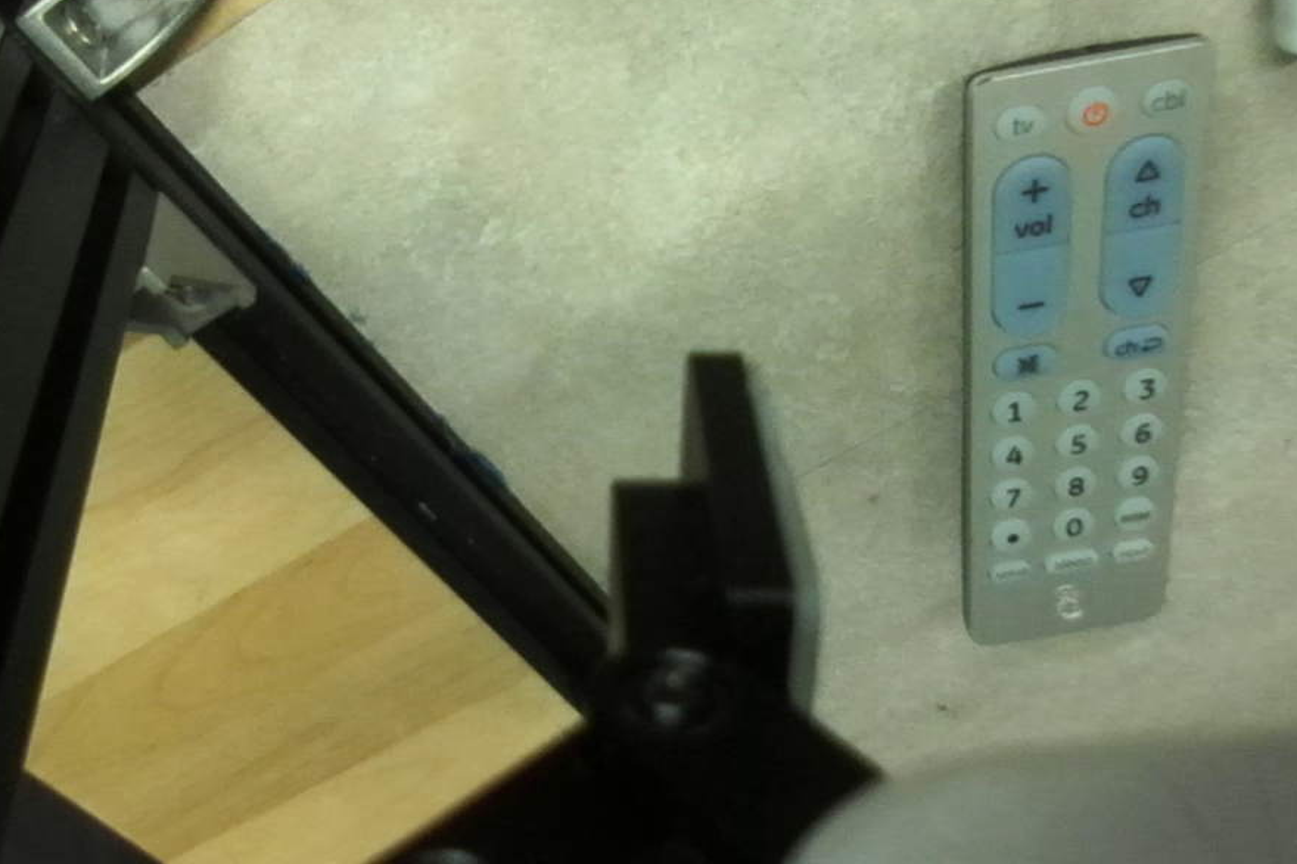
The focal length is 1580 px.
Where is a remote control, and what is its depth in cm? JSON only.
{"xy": [1084, 121], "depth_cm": 30.8}
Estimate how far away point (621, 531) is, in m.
0.133
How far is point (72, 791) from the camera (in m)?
0.427
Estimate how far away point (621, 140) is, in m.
0.322
